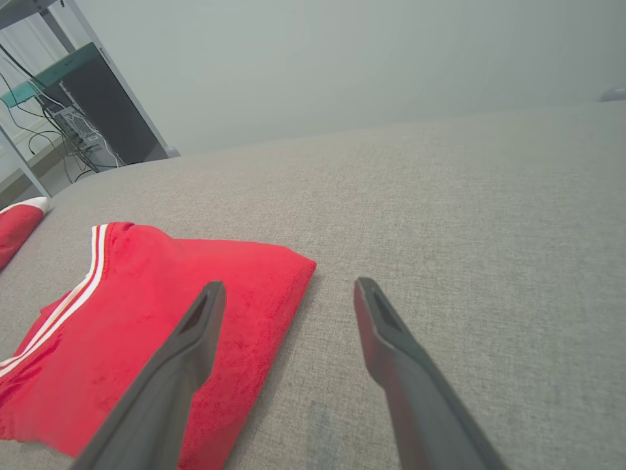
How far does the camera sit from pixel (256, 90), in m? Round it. 0.66 m
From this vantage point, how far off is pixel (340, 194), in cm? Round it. 27 cm
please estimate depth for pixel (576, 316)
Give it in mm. 156 mm
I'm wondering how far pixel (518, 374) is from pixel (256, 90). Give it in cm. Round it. 66 cm
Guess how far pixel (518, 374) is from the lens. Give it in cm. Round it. 15 cm
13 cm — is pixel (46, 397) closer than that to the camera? No
